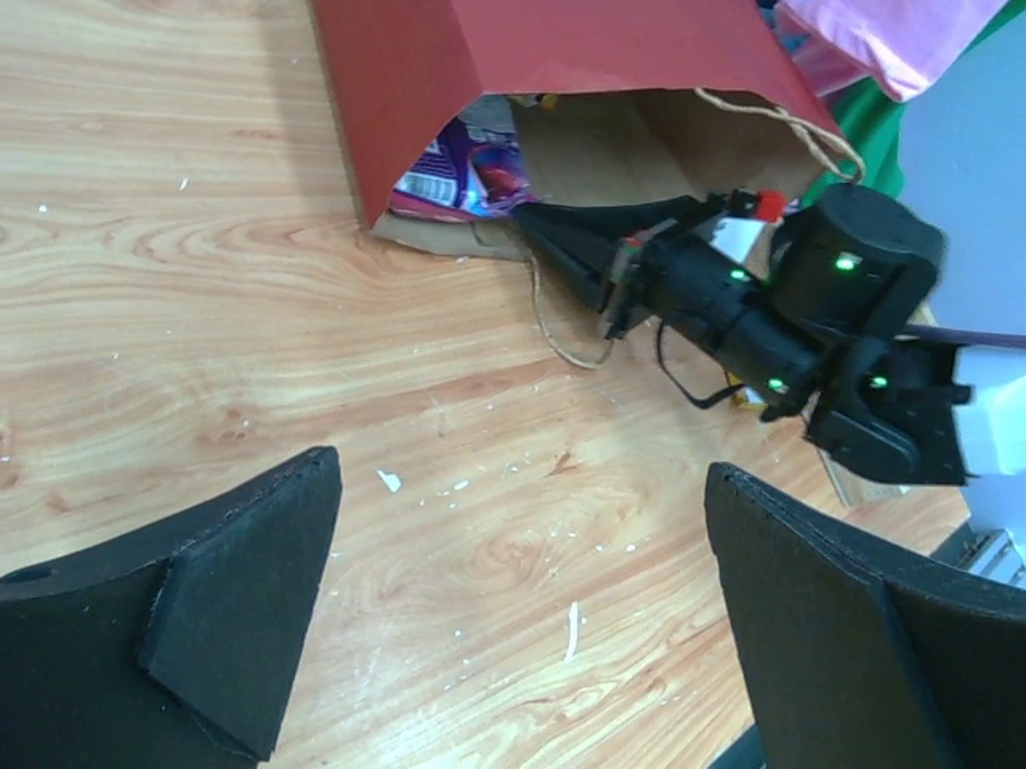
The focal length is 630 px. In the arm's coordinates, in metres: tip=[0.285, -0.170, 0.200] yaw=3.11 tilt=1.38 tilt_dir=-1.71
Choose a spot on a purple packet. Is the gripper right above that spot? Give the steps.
Purple packet: at (468, 175)
Spot straight below the gripper: (315, 583)
Error right in the image ≈ 0.041 m
Error up in the image ≈ 0.247 m
Image right, in the arm's axes = (cos(yaw), sin(yaw)) = (cos(3.11), sin(3.11)) = (-1.000, 0.032)
Image up, in the arm's axes = (-sin(yaw), cos(yaw)) = (-0.032, -1.000)
Move = error right × image right + error up × image up = 0.041 × (-1.000, 0.032) + 0.247 × (-0.032, -1.000) = (-0.049, -0.246) m
New position = tip + move = (0.285, -0.170) + (-0.049, -0.246) = (0.236, -0.416) m
Distance to move = √((-0.049)² + (-0.246)²) = 0.251 m
Lined up (within 0.02 m)? 0.251 ≥ 0.02, so no
